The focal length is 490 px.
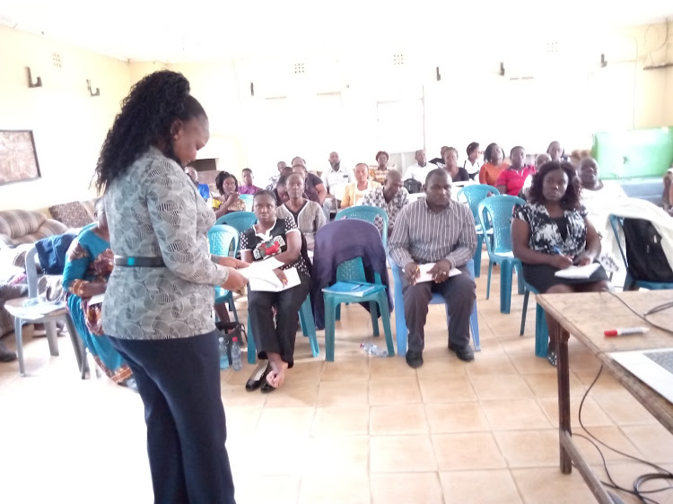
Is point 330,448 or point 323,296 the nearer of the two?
point 330,448

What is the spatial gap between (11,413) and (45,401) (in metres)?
0.17

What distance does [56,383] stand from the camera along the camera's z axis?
10.0ft

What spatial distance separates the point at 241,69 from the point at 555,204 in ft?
23.0

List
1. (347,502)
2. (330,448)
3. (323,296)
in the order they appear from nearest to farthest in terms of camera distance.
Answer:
(347,502), (330,448), (323,296)

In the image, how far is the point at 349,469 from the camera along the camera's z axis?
200 cm

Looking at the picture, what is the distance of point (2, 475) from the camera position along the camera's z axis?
2174mm

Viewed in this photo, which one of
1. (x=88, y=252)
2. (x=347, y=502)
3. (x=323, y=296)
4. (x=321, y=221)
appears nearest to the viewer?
(x=347, y=502)

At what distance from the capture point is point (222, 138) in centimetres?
876

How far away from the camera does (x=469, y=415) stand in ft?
7.63

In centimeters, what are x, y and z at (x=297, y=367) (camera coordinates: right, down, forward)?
(-24, 71, 301)

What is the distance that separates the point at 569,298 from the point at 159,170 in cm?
139

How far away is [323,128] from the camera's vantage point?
8711mm

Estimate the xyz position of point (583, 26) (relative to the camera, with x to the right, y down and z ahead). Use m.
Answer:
(3.97, -3.63, 7.88)

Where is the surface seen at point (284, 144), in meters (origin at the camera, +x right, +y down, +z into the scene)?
(-0.94, -1.92, 8.80)

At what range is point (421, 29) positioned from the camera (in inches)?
297

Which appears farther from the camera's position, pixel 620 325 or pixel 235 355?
pixel 235 355

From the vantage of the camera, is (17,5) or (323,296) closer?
(323,296)

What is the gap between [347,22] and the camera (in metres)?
6.66

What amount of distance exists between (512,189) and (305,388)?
3.67 meters

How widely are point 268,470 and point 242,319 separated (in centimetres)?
204

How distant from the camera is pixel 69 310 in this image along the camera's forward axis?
290cm

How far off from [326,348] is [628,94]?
7.76m
